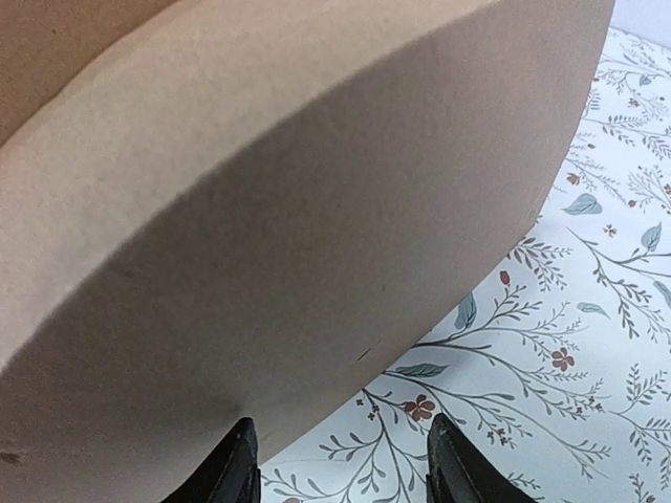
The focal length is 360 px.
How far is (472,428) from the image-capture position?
0.17 metres

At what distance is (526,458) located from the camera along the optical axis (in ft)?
0.49

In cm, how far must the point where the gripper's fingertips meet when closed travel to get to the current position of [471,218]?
7.8

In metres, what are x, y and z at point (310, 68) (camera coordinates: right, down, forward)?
(-0.004, -0.024, 0.044)

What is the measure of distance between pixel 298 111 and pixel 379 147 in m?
0.02

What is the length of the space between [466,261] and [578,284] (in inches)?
4.25

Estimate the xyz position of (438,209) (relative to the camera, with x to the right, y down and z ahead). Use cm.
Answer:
(2.6, -1.0, 8.8)

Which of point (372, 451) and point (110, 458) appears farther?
point (372, 451)

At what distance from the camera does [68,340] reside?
38 millimetres

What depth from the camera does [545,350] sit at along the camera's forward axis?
0.580 feet

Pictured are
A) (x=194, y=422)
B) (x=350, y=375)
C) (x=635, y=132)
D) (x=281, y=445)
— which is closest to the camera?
(x=194, y=422)

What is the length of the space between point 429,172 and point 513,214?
101 millimetres

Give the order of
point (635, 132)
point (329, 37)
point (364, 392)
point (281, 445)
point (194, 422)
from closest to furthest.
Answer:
point (329, 37)
point (194, 422)
point (281, 445)
point (364, 392)
point (635, 132)

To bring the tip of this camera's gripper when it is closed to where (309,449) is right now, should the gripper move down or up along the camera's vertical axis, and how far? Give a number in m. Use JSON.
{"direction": "down", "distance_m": 0.060}

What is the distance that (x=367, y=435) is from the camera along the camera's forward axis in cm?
17.8

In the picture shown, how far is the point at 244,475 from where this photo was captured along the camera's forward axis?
0.255ft

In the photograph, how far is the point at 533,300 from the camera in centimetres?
19.3

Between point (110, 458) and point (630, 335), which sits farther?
point (630, 335)

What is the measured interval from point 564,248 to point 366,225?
19.6 cm

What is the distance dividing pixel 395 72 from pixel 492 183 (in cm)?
7.1

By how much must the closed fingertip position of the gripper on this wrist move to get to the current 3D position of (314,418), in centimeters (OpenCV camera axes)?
(-1.3, 3.2, 7.2)

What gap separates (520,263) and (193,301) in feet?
0.68

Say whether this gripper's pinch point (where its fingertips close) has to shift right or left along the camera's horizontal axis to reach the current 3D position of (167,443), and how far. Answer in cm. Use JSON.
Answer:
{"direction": "left", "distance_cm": 4.5}

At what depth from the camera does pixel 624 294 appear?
178 mm

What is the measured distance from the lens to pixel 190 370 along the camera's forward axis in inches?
2.42

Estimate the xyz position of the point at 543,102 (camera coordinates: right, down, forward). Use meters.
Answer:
(0.064, -0.046, 0.092)
